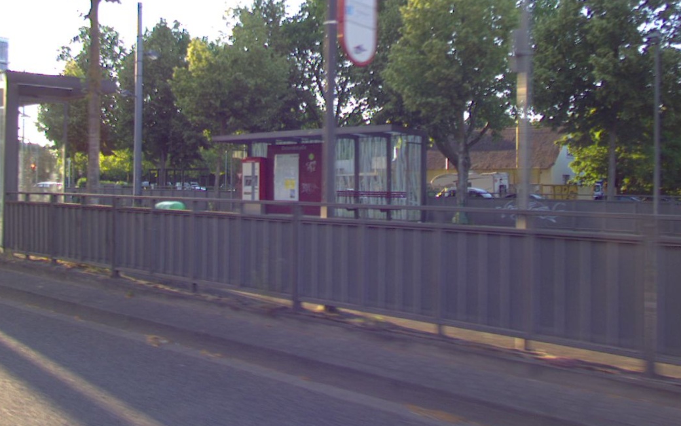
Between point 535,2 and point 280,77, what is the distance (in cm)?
1929

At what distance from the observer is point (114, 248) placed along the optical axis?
7517 mm

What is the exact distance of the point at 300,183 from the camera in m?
21.6

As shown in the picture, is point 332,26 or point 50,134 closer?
point 332,26

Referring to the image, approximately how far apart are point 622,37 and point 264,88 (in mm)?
14629

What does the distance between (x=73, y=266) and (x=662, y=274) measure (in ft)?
22.4

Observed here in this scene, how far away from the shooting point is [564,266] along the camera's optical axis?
442cm

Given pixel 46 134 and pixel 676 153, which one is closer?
pixel 46 134

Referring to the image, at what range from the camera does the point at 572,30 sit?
26.6 meters

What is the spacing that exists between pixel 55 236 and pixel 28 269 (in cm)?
68

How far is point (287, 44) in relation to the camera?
133 feet

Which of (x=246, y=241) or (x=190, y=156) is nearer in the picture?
(x=246, y=241)

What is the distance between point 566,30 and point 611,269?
23.6 metres

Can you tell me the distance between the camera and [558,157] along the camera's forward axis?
52.5 metres

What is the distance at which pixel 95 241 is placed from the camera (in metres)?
7.78

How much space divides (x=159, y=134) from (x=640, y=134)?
29906 mm

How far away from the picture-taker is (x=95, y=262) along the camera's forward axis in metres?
7.77

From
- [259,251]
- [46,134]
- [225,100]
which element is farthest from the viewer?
[46,134]

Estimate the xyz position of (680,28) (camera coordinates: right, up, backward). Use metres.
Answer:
(12.58, 6.71, -25.08)

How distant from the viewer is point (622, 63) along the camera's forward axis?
24.3m

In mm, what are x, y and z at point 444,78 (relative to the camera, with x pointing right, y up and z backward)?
(2572, 3298, -16466)

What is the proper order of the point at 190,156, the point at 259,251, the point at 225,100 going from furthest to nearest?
the point at 190,156, the point at 225,100, the point at 259,251

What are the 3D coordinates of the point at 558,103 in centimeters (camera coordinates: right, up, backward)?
(886, 437, -2731)
